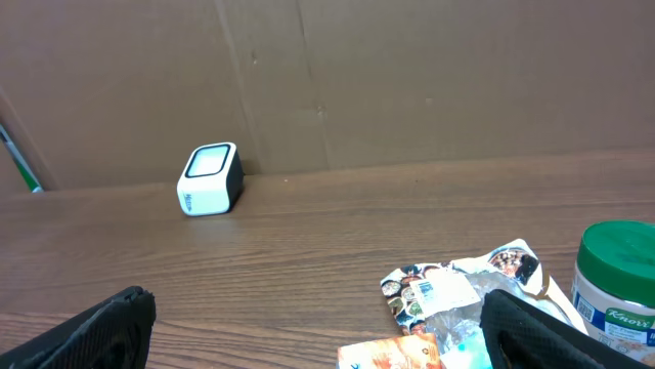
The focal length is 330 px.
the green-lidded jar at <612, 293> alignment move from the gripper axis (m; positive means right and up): 0.194, -0.089
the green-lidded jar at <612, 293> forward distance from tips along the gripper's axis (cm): 10.1
